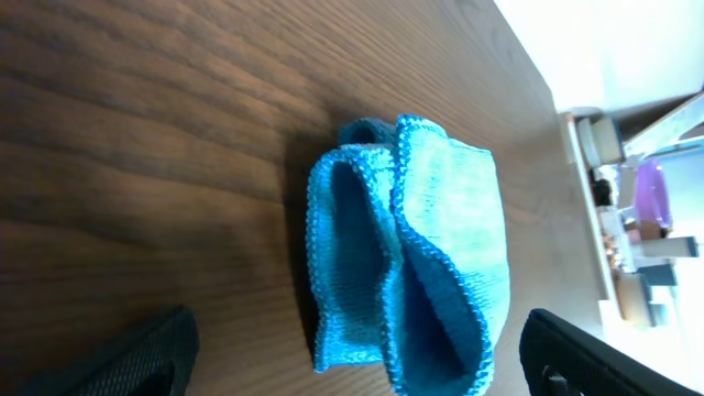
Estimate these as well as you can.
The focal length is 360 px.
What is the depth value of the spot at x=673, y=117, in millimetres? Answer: 1292 mm
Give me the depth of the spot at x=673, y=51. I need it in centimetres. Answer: 86.2 cm
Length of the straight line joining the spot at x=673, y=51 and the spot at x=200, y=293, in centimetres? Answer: 118.2 cm
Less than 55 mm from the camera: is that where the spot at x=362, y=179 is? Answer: no
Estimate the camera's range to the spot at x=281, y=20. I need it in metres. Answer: 0.155 m
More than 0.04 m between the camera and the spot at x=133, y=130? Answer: yes
